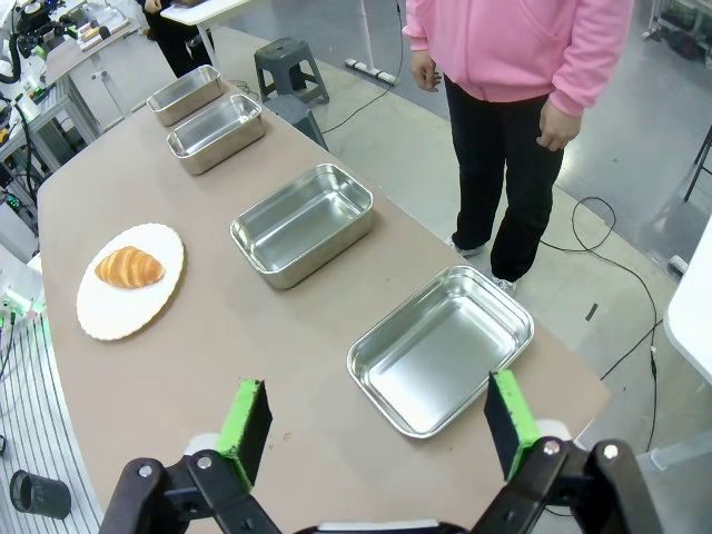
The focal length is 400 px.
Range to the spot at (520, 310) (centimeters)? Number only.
40.1
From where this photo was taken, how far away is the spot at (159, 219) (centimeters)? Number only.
65.9
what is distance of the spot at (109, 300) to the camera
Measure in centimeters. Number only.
57.0
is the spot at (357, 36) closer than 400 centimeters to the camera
Yes.
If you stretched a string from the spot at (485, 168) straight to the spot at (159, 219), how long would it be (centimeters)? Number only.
94.8
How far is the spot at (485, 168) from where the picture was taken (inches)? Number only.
46.4
